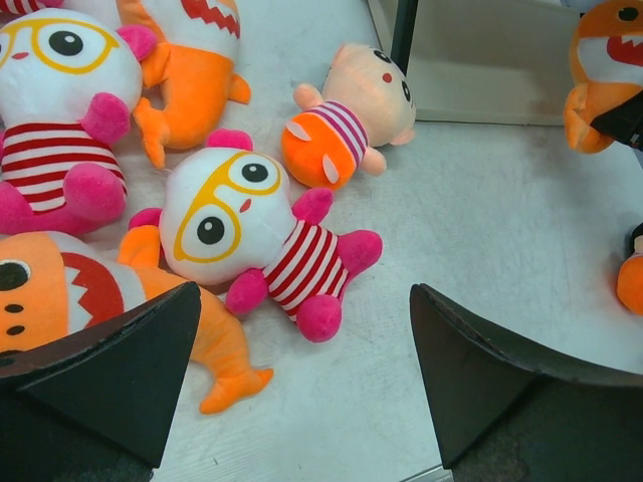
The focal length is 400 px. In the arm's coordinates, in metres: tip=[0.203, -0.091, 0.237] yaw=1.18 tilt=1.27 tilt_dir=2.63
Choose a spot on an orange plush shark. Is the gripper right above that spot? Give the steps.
Orange plush shark: at (191, 64)
Where the gripper would land: (230, 344)
Error right in the image ≈ -0.062 m
Error up in the image ≈ 0.245 m
Image right, in the arm's axes = (cos(yaw), sin(yaw)) = (cos(1.18), sin(1.18)) = (0.381, 0.925)
Image up, in the arm's axes = (-sin(yaw), cos(yaw)) = (-0.925, 0.381)
Move = error right * image right + error up * image up = -0.062 * (0.381, 0.925) + 0.245 * (-0.925, 0.381) = (-0.250, 0.036) m
Target = tip + move = (0.203, -0.091) + (-0.250, 0.036) = (-0.047, -0.055) m
Length of the move = sqrt((-0.250)^2 + 0.036^2) = 0.253 m
Lined up (within 0.02 m)? 0.253 >= 0.02, so no
